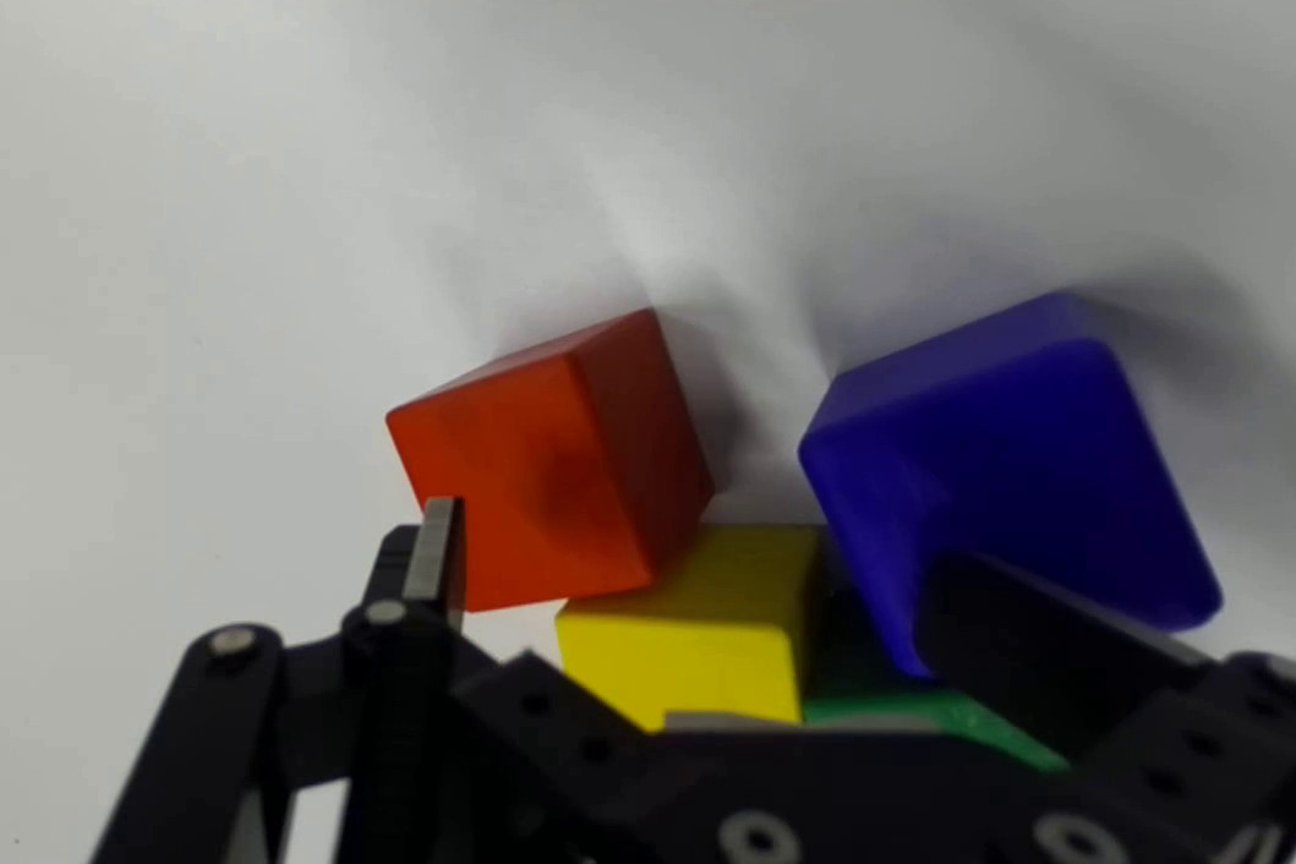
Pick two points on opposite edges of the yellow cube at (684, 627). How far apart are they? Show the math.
True size ≈ 5.3 cm
Opposite edges: (559, 634), (813, 621)
Size in pixels = sqrt((813 - 559)^2 + (634 - 621)^2) = 254 px
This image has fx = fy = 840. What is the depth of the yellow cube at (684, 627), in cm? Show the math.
Distance from the camera = focal length * true size / size in pixels = 840 * 5.3 / 254 = 17.5 cm
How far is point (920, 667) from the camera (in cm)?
15.3
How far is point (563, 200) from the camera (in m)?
0.206
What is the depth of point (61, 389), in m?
0.315
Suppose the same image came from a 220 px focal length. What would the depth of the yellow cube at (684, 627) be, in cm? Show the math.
Distance from the camera = focal length * true size / size in pixels = 220 * 5.3 / 254 = 4.6 cm
